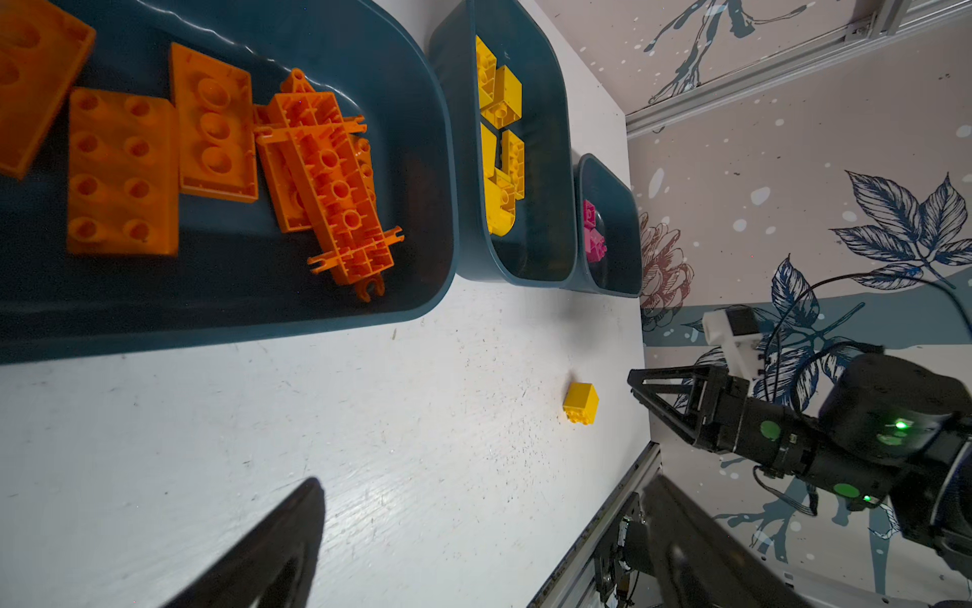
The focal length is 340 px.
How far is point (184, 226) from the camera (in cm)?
16.7
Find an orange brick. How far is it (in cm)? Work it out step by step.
Position in the image: (123, 159)
Edges: (122, 254), (124, 94)
Apparent size = √((124 - 122)² + (254 - 94)²) = 160 px
Physical size ≈ 6.3 cm
Depth = focal length · physical size / apparent size = 340 · 6.3 / 160 = 13.4 cm
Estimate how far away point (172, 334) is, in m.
0.114
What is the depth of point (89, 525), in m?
0.139
